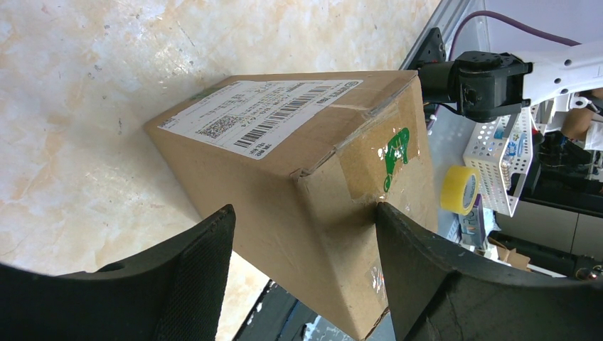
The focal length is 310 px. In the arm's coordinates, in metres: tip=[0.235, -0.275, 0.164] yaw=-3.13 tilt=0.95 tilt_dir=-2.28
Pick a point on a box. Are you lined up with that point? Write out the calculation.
Box: pixel (298, 147)
Spot straight below the gripper: (306, 210)
Gap right in the picture ≈ -0.013 m
Gap up in the picture ≈ 0.033 m
Picture right, in the arm's axes = (cos(yaw), sin(yaw)) = (cos(-3.13), sin(-3.13)) = (-1.000, -0.012)
Picture up, in the arm's axes = (-sin(yaw), cos(yaw)) = (0.012, -1.000)
Move = gap right × picture right + gap up × picture up = -0.013 × (-1.000, -0.012) + 0.033 × (0.012, -1.000) = (0.013, -0.033) m
Goal = tip + move = (0.235, -0.275) + (0.013, -0.033) = (0.248, -0.308) m
Distance to move = √(0.013² + (-0.033)²) = 0.035 m
Lined up (within 0.02 m)? 0.035 ≥ 0.02, so no
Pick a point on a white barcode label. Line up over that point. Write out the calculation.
White barcode label: pixel (245, 117)
Spot straight below the gripper: (306, 210)
Gap right in the picture ≈ -0.001 m
Gap up in the picture ≈ 0.043 m
Picture right, in the arm's axes = (cos(yaw), sin(yaw)) = (cos(-3.13), sin(-3.13)) = (-1.000, -0.012)
Picture up, in the arm's axes = (-sin(yaw), cos(yaw)) = (0.012, -1.000)
Move = gap right × picture right + gap up × picture up = -0.001 × (-1.000, -0.012) + 0.043 × (0.012, -1.000) = (0.002, -0.043) m
Goal = tip + move = (0.235, -0.275) + (0.002, -0.043) = (0.237, -0.318) m
Distance to move = √(0.002² + (-0.043)²) = 0.043 m
Lined up before the move (within 0.02 m)? 0.043 ≥ 0.02, so no
